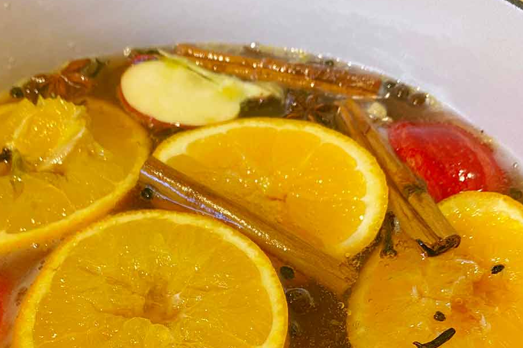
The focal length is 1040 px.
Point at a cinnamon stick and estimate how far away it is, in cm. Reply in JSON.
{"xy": [247, 224], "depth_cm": 33.2}
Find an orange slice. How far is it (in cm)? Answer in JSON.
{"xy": [152, 333], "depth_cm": 30.3}
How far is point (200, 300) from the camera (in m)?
0.311
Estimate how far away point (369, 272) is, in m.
0.326
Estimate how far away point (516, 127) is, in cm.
36.4
